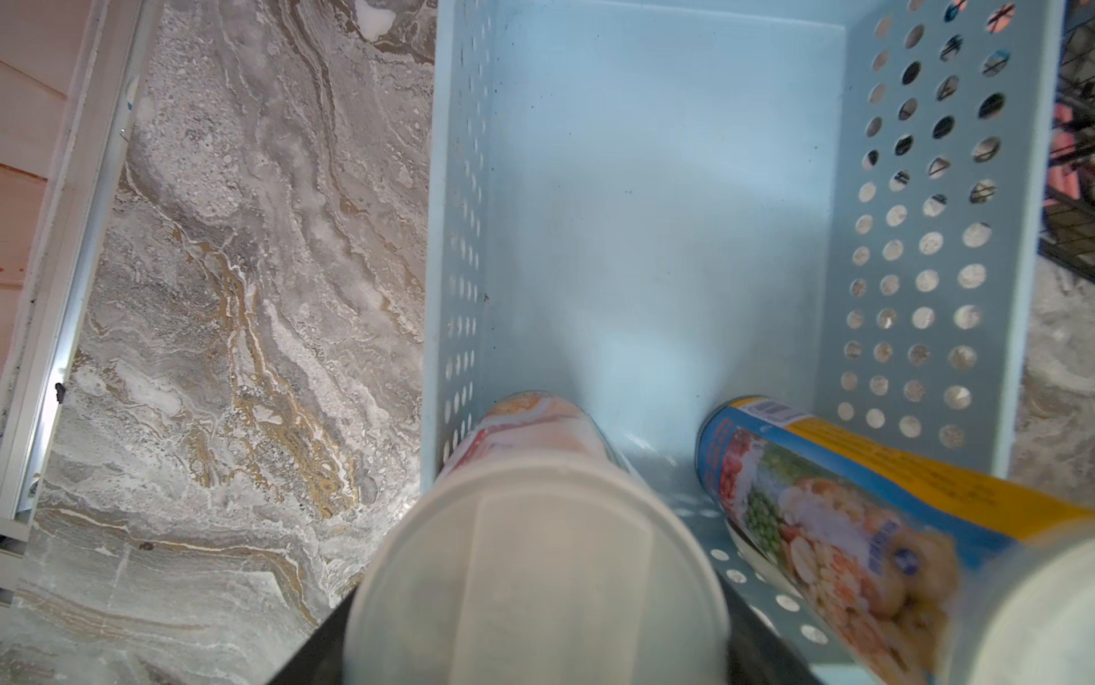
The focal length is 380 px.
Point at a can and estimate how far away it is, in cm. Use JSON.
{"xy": [907, 543], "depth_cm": 10.0}
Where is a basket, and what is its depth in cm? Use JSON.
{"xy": [735, 191], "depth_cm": 21.0}
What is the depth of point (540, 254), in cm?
20.8
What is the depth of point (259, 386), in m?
0.207
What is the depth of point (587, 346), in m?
0.212
